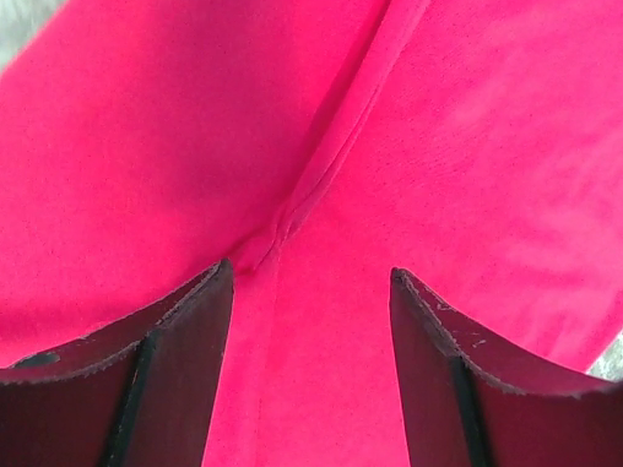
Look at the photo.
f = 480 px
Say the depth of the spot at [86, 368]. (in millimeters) 71 mm.
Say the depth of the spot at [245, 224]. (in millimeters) 189 mm.
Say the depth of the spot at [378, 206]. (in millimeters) 208 mm.
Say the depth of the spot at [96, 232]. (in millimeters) 170 mm.
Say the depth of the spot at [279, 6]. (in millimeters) 170 mm.
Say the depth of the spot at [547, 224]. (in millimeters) 246 mm.
